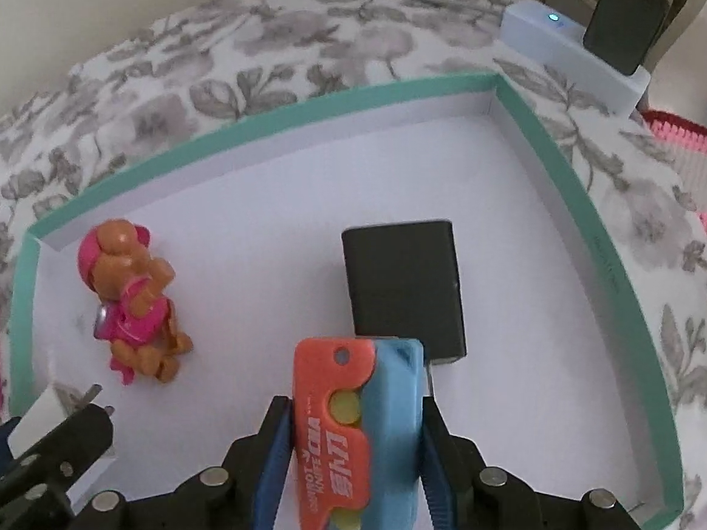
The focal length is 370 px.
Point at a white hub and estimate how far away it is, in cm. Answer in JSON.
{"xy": [573, 57], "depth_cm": 17.8}
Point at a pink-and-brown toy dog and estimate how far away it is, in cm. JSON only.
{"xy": [133, 300], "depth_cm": 13.8}
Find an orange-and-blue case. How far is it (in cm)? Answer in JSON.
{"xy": [358, 440], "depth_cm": 9.6}
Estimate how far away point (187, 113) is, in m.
0.206
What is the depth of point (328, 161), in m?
0.181
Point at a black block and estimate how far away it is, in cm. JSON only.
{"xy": [406, 288], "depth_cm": 12.8}
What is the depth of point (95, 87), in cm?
24.5
